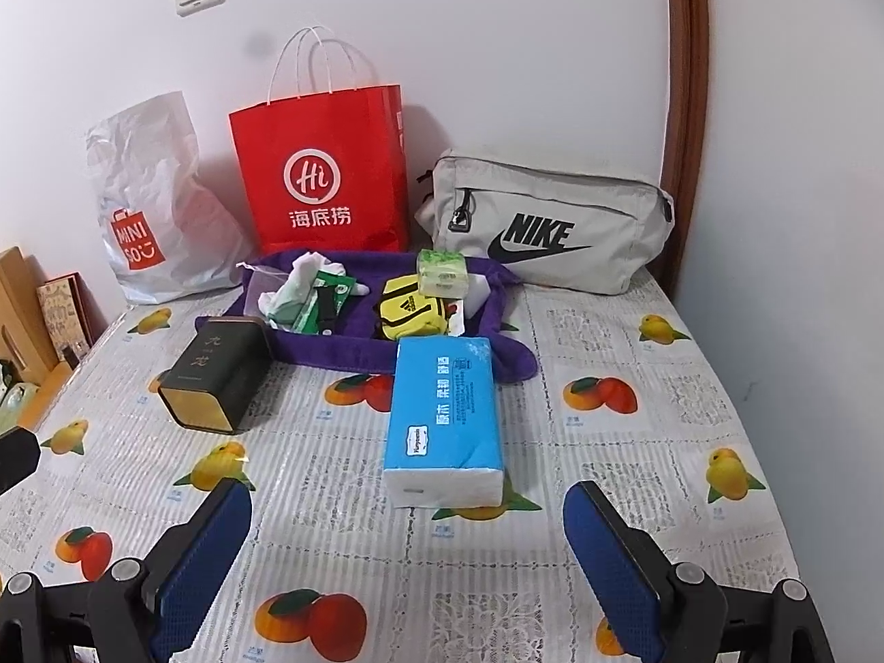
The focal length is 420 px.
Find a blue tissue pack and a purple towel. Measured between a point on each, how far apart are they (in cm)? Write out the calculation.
Blue tissue pack: pixel (442, 454), depth ~ 29.7 cm
Purple towel: pixel (351, 349), depth ~ 44.2 cm
Offset across the image ~ 11.7 cm
Depth offset = 44.2 - 29.7 = 14.5 cm
Straight-line distance = sqrt(offset across the image**2 + depth offset**2) = sqrt(11.7**2 + 14.5**2) = 18.6 cm
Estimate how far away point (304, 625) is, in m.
0.25
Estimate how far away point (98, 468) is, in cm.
36.1
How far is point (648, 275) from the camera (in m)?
0.59
